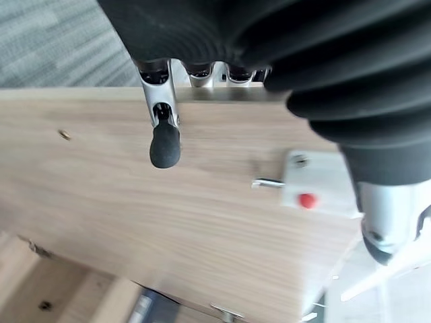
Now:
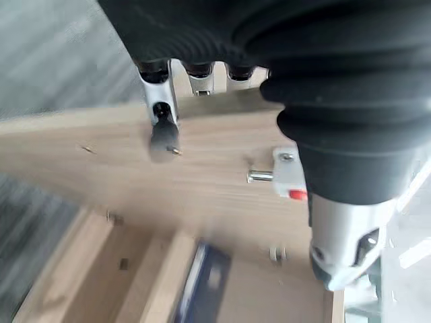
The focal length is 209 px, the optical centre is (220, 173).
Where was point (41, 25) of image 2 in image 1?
out of view
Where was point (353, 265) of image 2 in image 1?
on the gripper
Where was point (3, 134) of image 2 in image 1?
out of view
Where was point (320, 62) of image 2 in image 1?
on the gripper
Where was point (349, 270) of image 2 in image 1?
on the gripper
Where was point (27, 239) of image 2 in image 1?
out of view
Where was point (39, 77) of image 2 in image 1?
out of view
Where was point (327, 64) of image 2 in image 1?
on the gripper
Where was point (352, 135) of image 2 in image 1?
on the gripper
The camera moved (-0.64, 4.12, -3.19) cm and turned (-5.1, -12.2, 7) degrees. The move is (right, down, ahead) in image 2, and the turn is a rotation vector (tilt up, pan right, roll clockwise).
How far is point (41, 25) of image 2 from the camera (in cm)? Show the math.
Same point in image 1: out of view, so can't triangulate
Estimated depth ≈ 60.8 cm
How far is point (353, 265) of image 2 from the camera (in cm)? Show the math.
Same point in image 1: it moves with the camera, so can't triangulate
Estimated depth ≈ 8.1 cm
